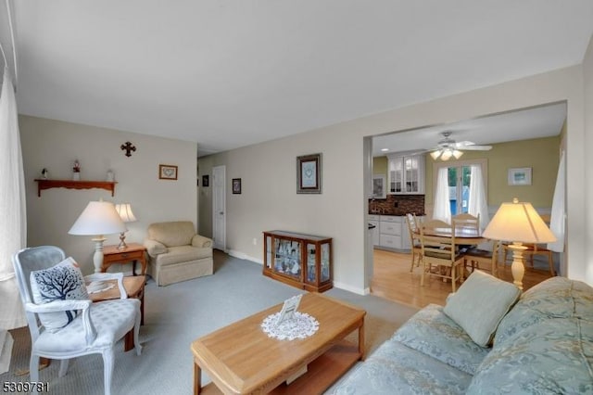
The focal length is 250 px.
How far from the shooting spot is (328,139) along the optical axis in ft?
12.4

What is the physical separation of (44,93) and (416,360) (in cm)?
401

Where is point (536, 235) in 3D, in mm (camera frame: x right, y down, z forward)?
(1682, 269, 1768)

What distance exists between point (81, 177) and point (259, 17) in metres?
3.80

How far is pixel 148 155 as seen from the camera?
4289 millimetres

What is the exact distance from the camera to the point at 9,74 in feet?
6.81

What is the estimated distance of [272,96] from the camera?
2676mm

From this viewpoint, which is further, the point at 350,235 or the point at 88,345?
the point at 350,235

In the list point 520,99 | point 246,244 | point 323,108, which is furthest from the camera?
point 246,244

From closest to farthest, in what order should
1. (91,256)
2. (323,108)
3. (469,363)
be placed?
(469,363), (323,108), (91,256)

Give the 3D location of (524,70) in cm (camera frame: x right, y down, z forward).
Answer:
(188, -105, 207)

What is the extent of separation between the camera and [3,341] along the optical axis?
6.84ft

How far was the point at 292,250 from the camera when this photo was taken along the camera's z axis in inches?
152

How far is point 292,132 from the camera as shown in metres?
4.16

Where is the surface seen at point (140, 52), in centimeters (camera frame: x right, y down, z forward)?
(-113, -105, 183)

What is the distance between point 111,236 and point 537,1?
5108 mm

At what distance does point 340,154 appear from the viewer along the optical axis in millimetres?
3615

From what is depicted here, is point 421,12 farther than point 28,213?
No

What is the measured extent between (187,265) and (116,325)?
2262 mm

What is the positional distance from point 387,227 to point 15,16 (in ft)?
20.7

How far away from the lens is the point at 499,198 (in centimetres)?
509

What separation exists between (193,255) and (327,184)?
2362mm

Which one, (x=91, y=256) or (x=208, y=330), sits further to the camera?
(x=91, y=256)
